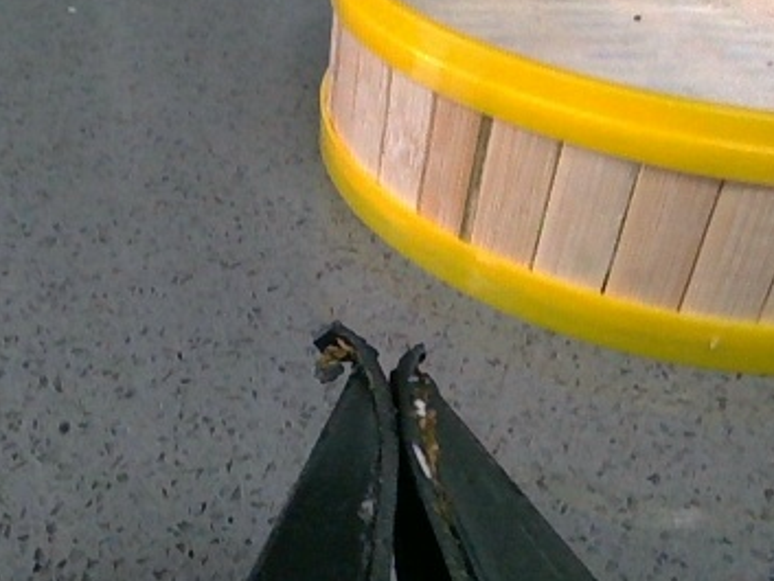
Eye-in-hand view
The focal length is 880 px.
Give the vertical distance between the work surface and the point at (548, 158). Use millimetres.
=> Approx. 46 millimetres
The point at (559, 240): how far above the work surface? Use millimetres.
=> Approx. 26 millimetres
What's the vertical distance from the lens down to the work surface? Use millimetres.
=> Approx. 141 millimetres
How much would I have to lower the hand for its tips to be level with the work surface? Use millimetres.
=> Approx. 69 millimetres
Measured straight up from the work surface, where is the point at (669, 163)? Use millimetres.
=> Approx. 53 millimetres
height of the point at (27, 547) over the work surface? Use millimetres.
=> Approx. 0 millimetres
